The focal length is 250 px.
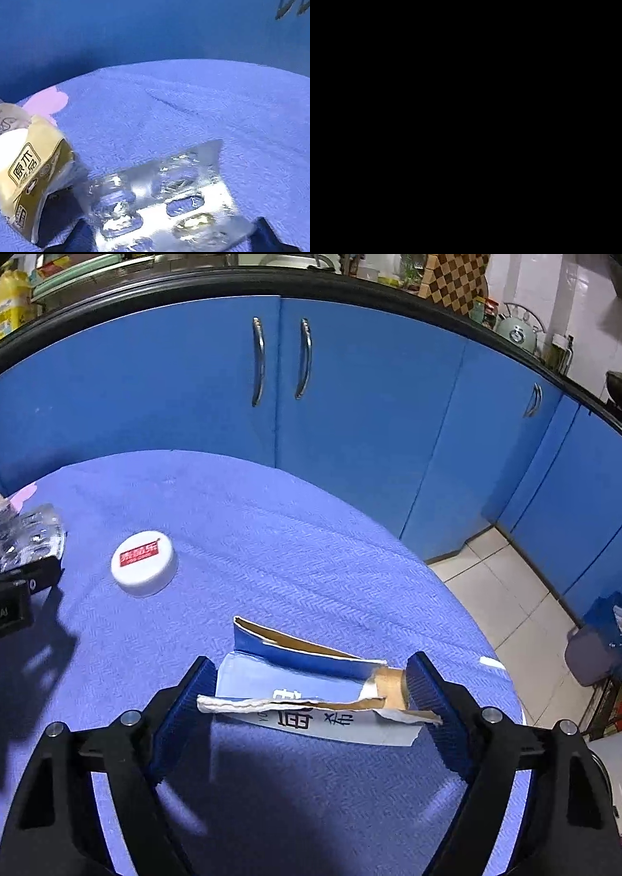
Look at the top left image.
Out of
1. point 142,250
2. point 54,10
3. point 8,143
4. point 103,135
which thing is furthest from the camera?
point 54,10

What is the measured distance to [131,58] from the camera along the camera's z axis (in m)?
0.246

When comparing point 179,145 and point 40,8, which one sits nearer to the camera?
point 179,145

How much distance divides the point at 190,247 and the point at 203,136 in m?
0.069

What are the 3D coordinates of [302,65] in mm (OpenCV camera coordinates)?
(264, -120, 395)

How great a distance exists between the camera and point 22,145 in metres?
0.123

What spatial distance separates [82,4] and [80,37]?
0.101ft

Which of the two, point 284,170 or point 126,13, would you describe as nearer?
point 284,170

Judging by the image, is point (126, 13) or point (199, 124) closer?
point (199, 124)

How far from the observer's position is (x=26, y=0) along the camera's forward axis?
165mm

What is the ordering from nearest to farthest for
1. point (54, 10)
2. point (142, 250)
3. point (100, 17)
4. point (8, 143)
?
1. point (142, 250)
2. point (8, 143)
3. point (54, 10)
4. point (100, 17)

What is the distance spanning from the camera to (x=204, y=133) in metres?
0.154

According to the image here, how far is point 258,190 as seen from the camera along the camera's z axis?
12.5 cm

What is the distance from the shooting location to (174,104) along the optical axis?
0.570 feet

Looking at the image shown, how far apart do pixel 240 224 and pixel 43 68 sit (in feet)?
0.668

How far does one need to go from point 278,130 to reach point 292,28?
252mm

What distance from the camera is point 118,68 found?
0.207 metres

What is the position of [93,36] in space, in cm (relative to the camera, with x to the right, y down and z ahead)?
(-5.5, -8.2, 21.5)

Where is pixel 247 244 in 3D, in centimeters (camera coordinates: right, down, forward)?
(4.4, 5.6, 10.6)

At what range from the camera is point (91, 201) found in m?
0.121

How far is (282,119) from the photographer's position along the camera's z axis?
0.159 m

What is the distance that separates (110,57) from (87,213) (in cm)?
16.1

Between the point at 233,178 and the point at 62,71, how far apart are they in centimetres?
17.8
